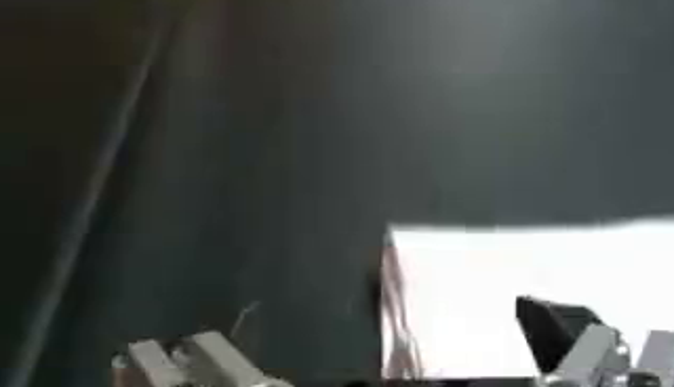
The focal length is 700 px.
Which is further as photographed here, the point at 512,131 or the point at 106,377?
the point at 512,131

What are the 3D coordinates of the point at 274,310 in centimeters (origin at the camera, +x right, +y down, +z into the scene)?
(-2.8, 5.2, 31.8)

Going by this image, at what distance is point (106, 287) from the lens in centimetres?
33.4

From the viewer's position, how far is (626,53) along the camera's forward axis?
1.568ft

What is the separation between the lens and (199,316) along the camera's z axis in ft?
1.043

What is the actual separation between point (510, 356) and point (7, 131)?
0.327m

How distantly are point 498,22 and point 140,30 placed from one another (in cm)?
27.2

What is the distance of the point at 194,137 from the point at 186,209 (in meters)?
0.063

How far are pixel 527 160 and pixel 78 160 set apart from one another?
25.9 cm

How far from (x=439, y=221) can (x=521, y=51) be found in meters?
0.187

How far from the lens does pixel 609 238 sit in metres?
0.336

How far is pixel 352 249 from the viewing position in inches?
13.64

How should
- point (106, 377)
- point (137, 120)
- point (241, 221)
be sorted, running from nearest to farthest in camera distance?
1. point (106, 377)
2. point (241, 221)
3. point (137, 120)

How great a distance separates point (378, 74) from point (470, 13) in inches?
4.45

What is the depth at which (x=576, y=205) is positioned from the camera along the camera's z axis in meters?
0.364

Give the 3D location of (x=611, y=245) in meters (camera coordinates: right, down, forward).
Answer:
(0.132, 0.025, 0.331)

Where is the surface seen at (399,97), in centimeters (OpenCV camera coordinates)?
(4.0, -6.2, 44.5)

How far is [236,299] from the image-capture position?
0.325 meters

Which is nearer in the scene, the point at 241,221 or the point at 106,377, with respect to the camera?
the point at 106,377

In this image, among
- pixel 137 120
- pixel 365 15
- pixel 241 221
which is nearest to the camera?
pixel 241 221

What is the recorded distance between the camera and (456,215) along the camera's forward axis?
0.361 m

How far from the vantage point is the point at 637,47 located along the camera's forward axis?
0.485m

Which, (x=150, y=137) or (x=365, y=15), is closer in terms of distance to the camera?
(x=150, y=137)
